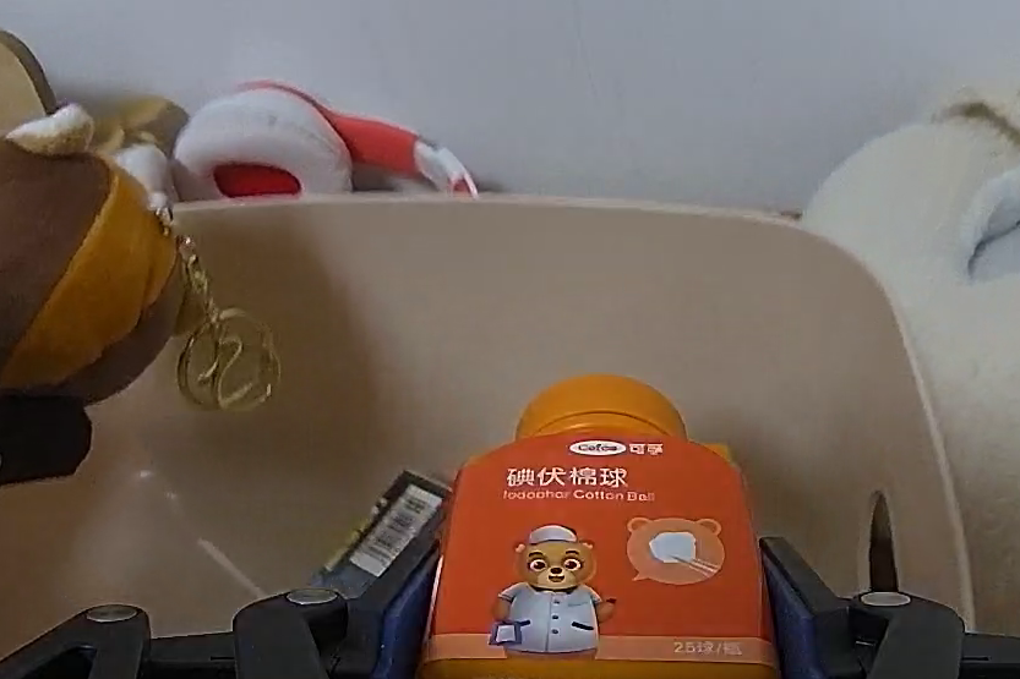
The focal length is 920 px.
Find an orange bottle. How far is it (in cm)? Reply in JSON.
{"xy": [601, 642], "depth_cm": 10.6}
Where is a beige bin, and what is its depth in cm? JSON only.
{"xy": [418, 316], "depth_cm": 26.7}
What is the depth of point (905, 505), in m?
0.190
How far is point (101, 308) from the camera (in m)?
0.177
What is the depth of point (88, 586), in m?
0.292
